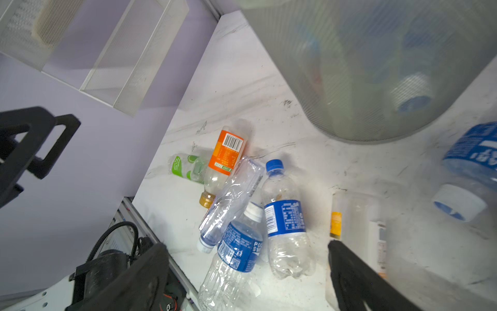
What forward distance along the tool axis separates the fingertips from the bottle near (290, 254)?
3.3in.
Looking at the image, how far left or right of the fingertips is the bottle near (290, 254)?
Right by 2.2in.
How far should the fingers shift up or down, in the wrist frame, to be in line with the bottle near (290, 254)?
Down by 4.8in.
